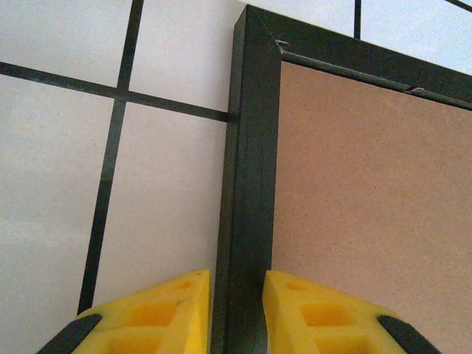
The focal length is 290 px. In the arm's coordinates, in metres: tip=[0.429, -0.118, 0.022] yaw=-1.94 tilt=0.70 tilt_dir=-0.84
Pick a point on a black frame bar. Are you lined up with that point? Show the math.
Black frame bar: pixel (269, 38)
Going straight down, the gripper lands at: (235, 283)
Gap right in the image ≈ 0.013 m
Gap up in the image ≈ 0.090 m
Image right, in the arm's axes = (cos(yaw), sin(yaw)) = (cos(-1.94), sin(-1.94)) = (-0.361, -0.933)
Image up, in the arm's axes = (-sin(yaw), cos(yaw)) = (0.933, -0.361)
Move = gap right × image right + gap up × image up = 0.013 × (-0.361, -0.933) + 0.090 × (0.933, -0.361) = (0.079, -0.045) m
New position = tip + move = (0.429, -0.118) + (0.079, -0.045) = (0.508, -0.163) m
Distance to move = √(0.079² + (-0.045)²) = 0.091 m
Lined up (within 0.02 m)? 0.091 ≥ 0.02, so no
